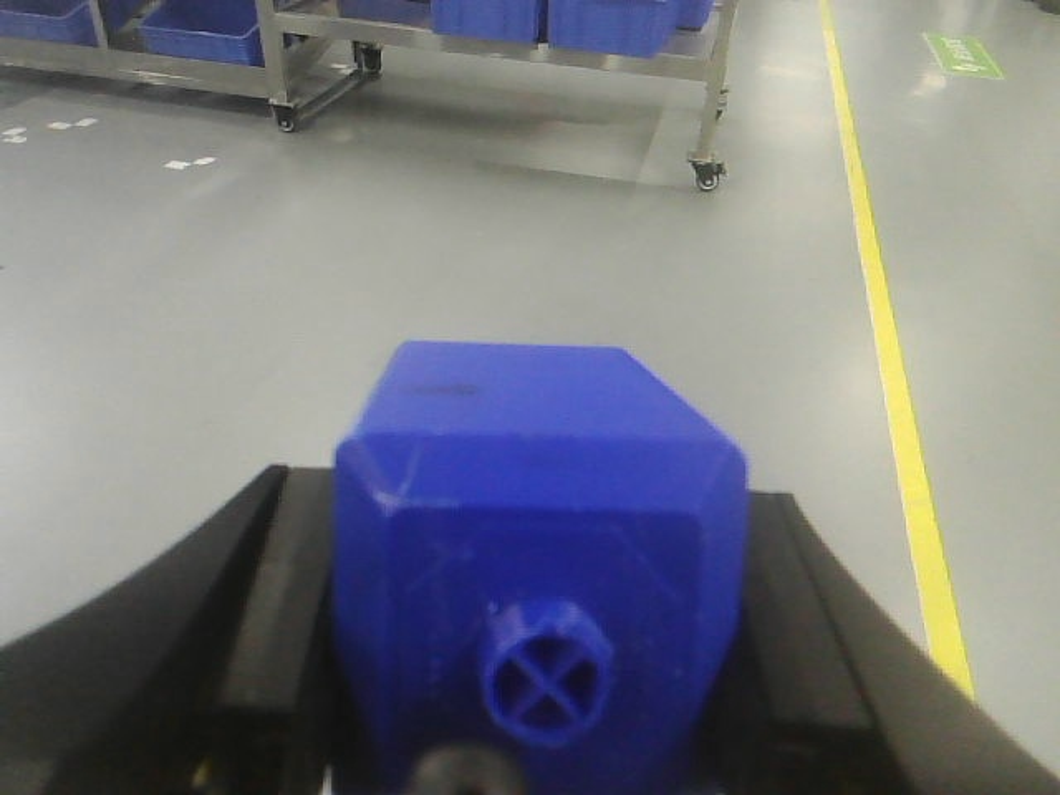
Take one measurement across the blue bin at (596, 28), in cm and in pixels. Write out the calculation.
Real size ≈ 34.7 cm
Edge pixels: (549, 28), (673, 28)
Size in the image = 673 − 549 = 124 px
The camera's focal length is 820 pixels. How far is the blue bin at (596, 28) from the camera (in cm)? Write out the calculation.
Distance = focal length × real size ÷ size in the image = 820 × 34.7 ÷ 124 = 229.5 cm
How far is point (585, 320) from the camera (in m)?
1.893
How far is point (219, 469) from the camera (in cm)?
147.3
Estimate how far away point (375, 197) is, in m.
2.358
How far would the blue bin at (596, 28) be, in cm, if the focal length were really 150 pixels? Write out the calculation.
Distance = focal length × real size ÷ size in the image = 150 × 34.7 ÷ 124 = 42.0 cm
